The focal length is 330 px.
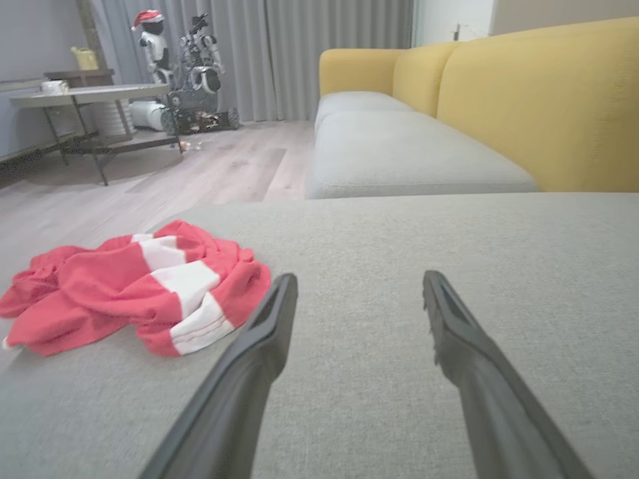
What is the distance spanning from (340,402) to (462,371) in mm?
176

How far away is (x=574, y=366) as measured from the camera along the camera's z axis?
223mm

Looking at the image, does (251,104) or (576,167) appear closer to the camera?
(576,167)

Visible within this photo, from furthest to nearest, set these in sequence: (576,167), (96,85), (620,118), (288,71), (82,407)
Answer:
(288,71)
(96,85)
(576,167)
(620,118)
(82,407)

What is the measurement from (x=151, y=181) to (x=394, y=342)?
199.4 cm

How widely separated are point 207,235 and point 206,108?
10.871 ft

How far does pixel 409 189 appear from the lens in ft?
2.364

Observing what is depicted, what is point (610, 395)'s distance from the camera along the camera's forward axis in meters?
0.203

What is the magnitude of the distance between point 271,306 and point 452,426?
18.2 cm

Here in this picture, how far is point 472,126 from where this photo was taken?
1.190 meters

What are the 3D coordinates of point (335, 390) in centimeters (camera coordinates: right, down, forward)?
(1.1, 10.9, 23.1)

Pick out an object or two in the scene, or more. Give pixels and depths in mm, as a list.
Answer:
- side table (92, 96): 1737 mm

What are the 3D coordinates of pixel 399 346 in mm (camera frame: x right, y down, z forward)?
(64, 87, 253)

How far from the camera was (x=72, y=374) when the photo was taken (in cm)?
26.8

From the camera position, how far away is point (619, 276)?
29.6 centimetres

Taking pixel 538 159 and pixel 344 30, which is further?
pixel 344 30

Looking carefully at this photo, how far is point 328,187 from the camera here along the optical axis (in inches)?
29.48

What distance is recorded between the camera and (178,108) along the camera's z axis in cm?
313.5
